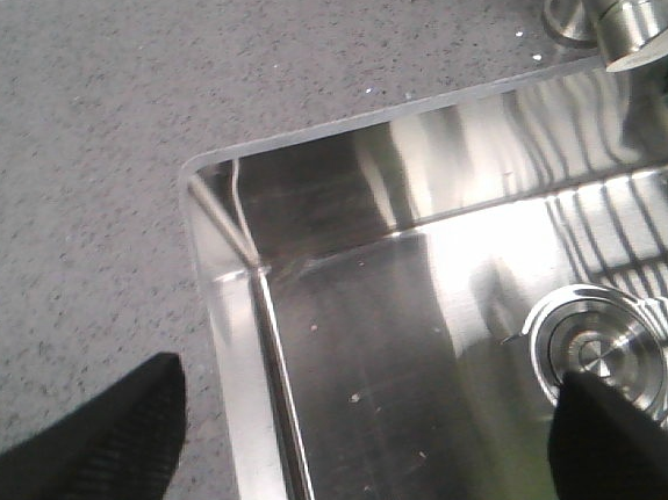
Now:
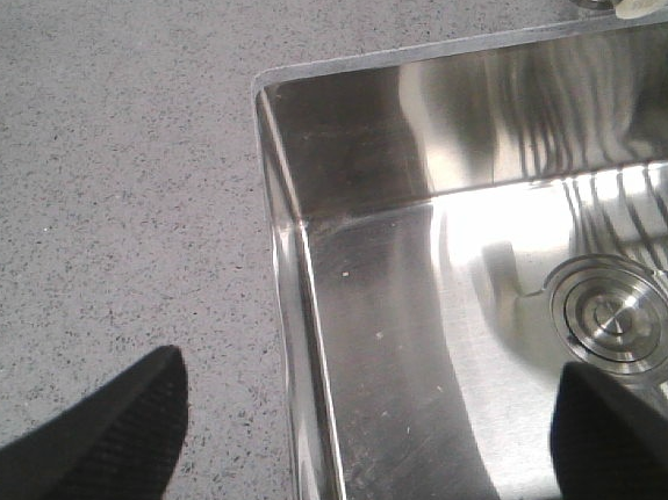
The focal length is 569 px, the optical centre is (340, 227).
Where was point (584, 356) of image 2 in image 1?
hidden
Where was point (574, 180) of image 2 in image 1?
[556, 198]
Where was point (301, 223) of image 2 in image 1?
[260, 270]
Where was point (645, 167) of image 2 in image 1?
[629, 178]
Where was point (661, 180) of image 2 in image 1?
[647, 191]
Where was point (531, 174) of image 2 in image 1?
[512, 196]
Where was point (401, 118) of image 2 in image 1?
[360, 174]
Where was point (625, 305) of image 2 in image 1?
[612, 343]
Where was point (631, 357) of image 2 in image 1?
hidden
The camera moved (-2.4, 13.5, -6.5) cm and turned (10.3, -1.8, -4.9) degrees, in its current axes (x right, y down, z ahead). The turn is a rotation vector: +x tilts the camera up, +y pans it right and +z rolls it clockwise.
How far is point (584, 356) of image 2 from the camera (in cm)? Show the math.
Match in image 1: hidden, so can't triangulate
Estimated depth: about 50.8 cm
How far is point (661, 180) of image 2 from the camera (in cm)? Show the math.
Match in image 1: (647, 191)
Lens distortion: small
Corrected for the turn = (647, 191) rotated by (-10.3, 1.8, 4.9) degrees = (671, 322)
Disparity in y = 322 - 180 = 142 px
Pixels from centre = 322 - 227 = 95 px
Depth = (focal length * move down - pixels from centre * move ahead) / disparity = (569 * 13.5 - 95 * (-6.5)) / 142 = (7681.5 - (-617.5)) / 142 = 8299 / 142 = 58.4 cm
